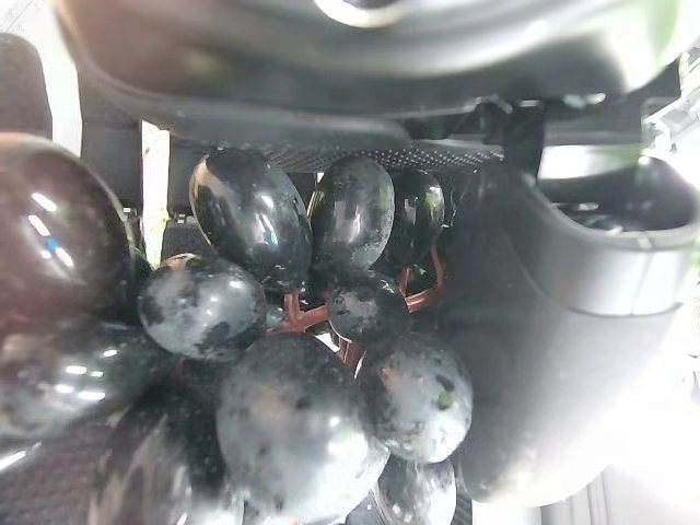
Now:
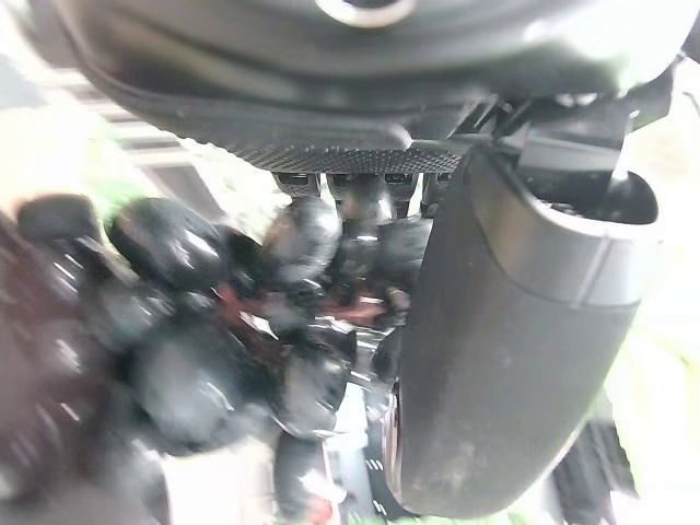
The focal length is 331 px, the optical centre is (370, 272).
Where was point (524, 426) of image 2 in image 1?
moved
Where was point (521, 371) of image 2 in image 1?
moved
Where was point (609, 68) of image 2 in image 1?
on the gripper
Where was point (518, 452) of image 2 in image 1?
moved
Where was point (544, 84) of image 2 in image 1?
on the gripper
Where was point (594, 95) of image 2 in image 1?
on the gripper
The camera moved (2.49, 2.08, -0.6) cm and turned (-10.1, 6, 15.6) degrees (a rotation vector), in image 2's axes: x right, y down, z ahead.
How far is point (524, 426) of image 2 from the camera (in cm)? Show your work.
Same point in image 1: it moved, so can't triangulate
Depth by eye ≈ 6.1 cm
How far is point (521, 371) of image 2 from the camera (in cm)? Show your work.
Same point in image 1: it moved, so can't triangulate
Depth by eye ≈ 5.5 cm
